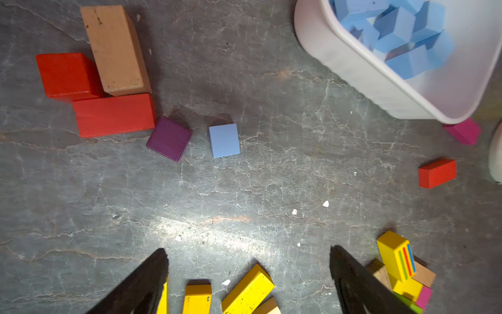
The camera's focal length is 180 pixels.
**Question:** In a mirror-image copy of the picture, is the small blue block at (223,135) farther right than the wood block at (108,116)?
**Answer:** no

**Question:** Would it be wrong to say the gripper is to the right of the purple block at (170,138) in the wrist camera image?
**Answer:** no

**Question:** Scanning the image from right to left, is the wood block at (108,116) passed before the small blue block at (223,135)?
**Answer:** no

